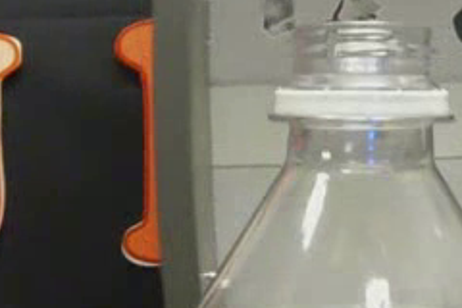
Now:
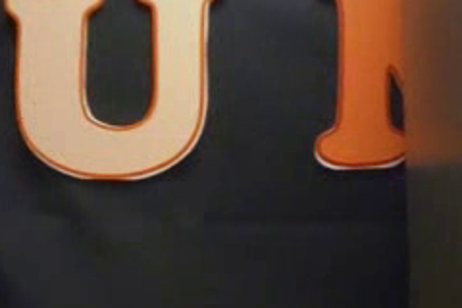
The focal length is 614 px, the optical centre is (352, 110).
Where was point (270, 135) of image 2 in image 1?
[72, 227]
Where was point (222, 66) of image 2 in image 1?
[18, 150]
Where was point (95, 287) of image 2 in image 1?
out of view
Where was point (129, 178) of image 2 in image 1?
out of view
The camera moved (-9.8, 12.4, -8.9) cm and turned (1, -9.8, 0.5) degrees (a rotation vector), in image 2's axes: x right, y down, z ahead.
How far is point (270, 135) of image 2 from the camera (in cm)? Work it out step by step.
Match in image 1: (72, 227)
Lens distortion: too large to triangulate
Depth: about 73.9 cm
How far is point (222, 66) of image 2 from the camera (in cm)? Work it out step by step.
Match in image 1: (18, 150)
Lens distortion: too large to triangulate
Depth: about 74.1 cm
